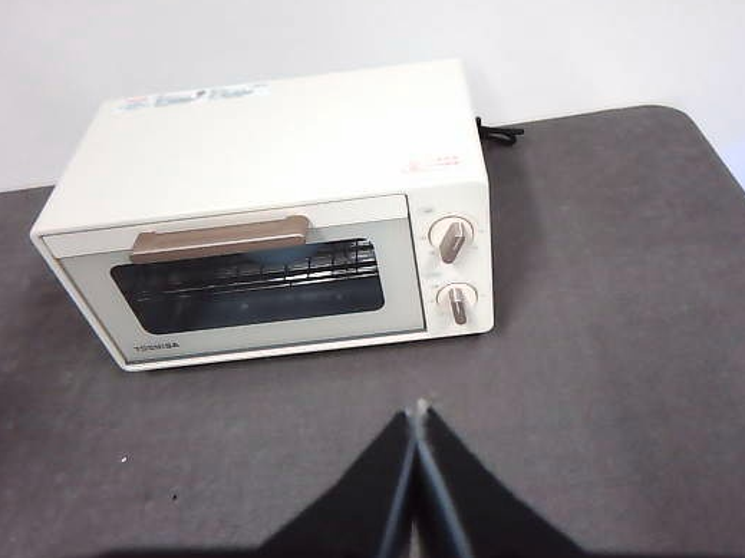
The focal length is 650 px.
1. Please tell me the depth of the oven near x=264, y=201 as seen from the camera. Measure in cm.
Somewhere near 49.9 centimeters.
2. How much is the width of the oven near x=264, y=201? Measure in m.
I'd estimate 0.356 meters.
